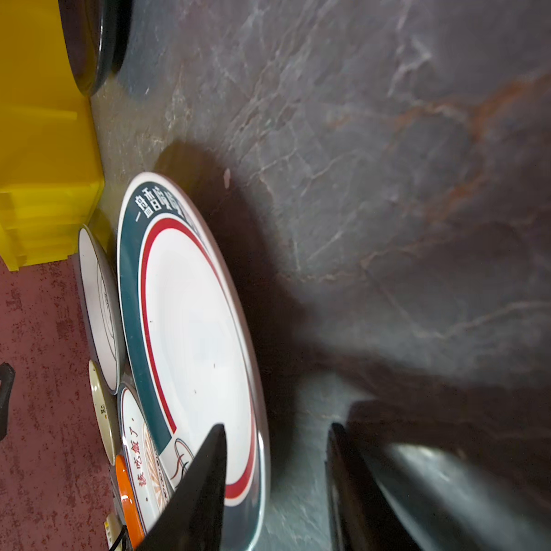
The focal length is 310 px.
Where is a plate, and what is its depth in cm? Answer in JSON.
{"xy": [98, 312], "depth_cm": 39.8}
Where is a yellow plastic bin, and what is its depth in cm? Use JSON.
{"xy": [21, 109], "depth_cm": 26.3}
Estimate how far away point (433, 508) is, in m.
0.076
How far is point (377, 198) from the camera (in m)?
0.075
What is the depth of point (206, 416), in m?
0.170
